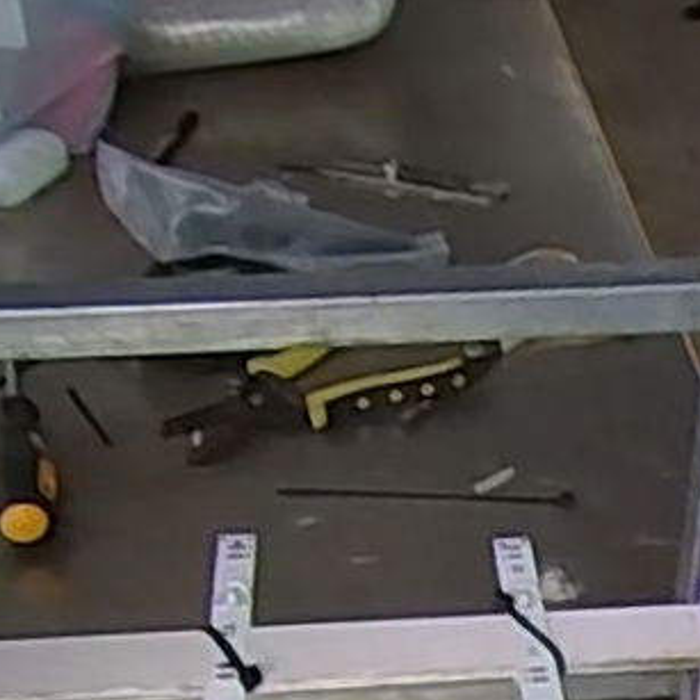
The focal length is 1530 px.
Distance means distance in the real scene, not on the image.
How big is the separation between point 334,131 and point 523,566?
0.669m

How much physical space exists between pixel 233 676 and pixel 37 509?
0.230 m

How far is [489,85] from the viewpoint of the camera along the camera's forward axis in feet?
3.896

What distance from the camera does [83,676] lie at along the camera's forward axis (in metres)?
0.519

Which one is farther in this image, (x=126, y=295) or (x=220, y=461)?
(x=220, y=461)

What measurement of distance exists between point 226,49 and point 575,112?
10.14 inches

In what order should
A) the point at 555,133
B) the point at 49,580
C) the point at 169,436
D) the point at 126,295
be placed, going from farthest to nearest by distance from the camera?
1. the point at 555,133
2. the point at 169,436
3. the point at 49,580
4. the point at 126,295

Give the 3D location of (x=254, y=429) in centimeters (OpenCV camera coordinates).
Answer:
(-4.9, 4.2, 80.1)

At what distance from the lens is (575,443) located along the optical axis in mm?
779

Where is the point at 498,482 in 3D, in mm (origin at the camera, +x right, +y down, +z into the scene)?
(74, 66, 763)

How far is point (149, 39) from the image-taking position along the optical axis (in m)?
1.128

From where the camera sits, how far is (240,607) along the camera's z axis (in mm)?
540

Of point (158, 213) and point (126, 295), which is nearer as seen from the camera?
point (126, 295)

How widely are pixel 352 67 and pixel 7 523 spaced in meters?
0.562

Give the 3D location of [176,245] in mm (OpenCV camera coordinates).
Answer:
(-95, -57, 871)

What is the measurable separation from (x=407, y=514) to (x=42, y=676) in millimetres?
267

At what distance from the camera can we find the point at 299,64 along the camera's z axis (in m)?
1.164

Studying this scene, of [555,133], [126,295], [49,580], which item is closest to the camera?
[126,295]

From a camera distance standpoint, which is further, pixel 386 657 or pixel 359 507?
pixel 359 507

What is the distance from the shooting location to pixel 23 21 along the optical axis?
982mm

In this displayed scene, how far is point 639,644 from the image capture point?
1.721ft

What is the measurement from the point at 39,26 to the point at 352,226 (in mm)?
237

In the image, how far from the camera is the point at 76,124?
1.043m
